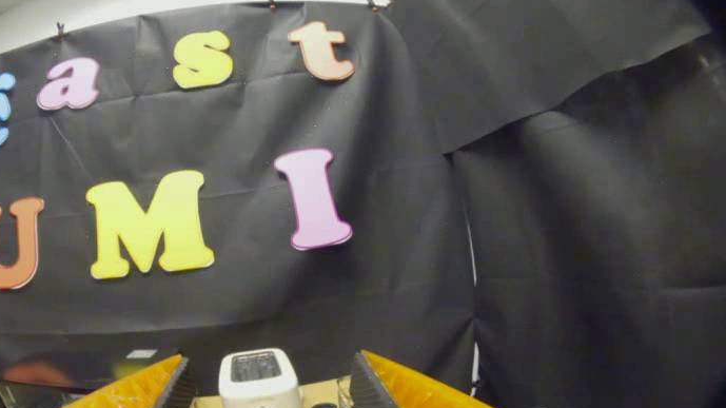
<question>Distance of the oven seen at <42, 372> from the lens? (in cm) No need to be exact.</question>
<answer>32 centimeters</answer>
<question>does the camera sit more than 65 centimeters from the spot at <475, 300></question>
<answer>yep</answer>
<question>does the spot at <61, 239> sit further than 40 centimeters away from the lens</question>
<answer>yep</answer>
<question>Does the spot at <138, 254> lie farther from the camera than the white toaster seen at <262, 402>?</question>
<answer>yep</answer>
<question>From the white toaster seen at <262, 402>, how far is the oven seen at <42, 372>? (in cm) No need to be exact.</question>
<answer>42 centimeters</answer>
